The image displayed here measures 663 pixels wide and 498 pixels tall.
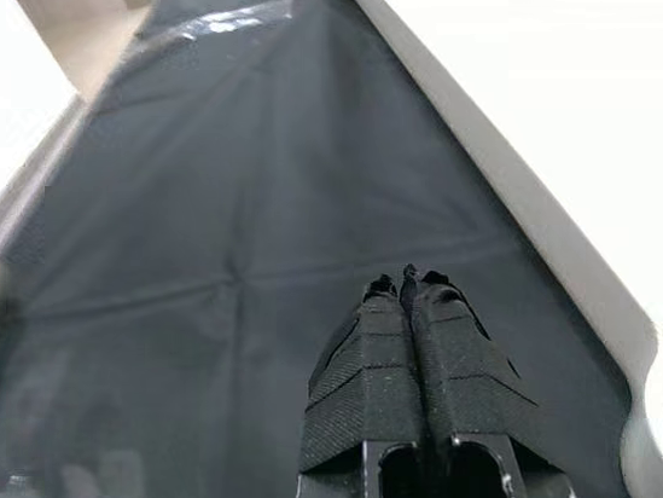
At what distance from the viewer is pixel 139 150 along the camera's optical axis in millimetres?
329

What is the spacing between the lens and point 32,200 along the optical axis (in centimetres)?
31.5

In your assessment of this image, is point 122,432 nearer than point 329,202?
Yes

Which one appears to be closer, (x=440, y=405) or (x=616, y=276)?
(x=440, y=405)

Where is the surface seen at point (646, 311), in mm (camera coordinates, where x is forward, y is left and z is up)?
(123, -83, -16)

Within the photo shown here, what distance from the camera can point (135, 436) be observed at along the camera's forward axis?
0.580 ft

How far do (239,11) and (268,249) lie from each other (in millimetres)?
368

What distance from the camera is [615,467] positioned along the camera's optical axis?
13.1 cm

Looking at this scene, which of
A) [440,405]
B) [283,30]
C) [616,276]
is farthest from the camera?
[283,30]

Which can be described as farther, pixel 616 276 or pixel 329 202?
pixel 329 202

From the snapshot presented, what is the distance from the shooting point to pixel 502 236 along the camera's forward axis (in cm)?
20.6

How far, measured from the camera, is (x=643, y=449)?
0.108 metres

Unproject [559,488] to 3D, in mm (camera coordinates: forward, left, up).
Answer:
(57, -27, -29)

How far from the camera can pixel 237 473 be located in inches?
6.27

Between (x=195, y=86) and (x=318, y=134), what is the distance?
148mm

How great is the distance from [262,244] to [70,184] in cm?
16.5

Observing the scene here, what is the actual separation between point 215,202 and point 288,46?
19.7 centimetres

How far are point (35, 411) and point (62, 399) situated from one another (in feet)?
0.034

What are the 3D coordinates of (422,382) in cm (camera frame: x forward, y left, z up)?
(6.8, -1.3, -1.9)

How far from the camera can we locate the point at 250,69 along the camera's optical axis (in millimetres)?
384

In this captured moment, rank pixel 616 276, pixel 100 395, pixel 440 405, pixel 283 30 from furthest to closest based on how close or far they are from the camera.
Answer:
pixel 283 30 → pixel 100 395 → pixel 616 276 → pixel 440 405

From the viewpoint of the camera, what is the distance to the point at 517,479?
0.054 metres

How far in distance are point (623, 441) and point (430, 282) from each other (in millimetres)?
83
